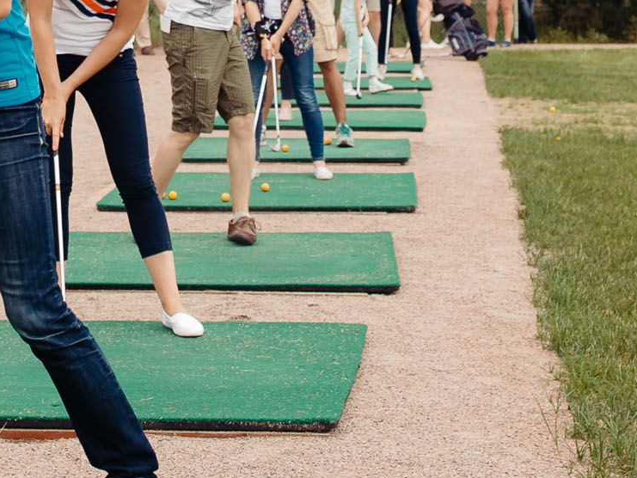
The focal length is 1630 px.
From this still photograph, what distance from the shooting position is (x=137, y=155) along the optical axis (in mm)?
6230

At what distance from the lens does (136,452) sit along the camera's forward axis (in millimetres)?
4049

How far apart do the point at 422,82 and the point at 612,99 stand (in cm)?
209

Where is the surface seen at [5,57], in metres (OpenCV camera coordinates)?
(-0.74, -0.43, 3.82)

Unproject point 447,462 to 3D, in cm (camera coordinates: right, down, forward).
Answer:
(38, 66, 502)

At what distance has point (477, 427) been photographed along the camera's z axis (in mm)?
5385

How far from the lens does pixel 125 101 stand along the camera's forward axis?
6.24 metres

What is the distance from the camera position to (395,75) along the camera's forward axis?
18930 millimetres

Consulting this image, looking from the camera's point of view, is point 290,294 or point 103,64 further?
point 290,294

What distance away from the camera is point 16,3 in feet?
12.8

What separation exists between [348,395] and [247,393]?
34cm

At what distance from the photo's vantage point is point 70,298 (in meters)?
7.18

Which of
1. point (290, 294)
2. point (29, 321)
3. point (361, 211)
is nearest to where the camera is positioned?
point (29, 321)

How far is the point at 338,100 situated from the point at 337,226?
2.74 metres

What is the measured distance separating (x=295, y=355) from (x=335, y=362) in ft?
0.60

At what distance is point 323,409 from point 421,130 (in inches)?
331

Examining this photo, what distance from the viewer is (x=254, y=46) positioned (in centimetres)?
1038

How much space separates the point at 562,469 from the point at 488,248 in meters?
3.63

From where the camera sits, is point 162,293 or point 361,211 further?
point 361,211

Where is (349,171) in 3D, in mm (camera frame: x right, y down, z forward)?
(208, -459, 11166)

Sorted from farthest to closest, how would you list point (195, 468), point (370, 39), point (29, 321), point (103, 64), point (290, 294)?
1. point (370, 39)
2. point (290, 294)
3. point (103, 64)
4. point (195, 468)
5. point (29, 321)

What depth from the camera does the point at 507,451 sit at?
5127mm

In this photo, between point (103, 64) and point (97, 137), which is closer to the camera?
point (103, 64)
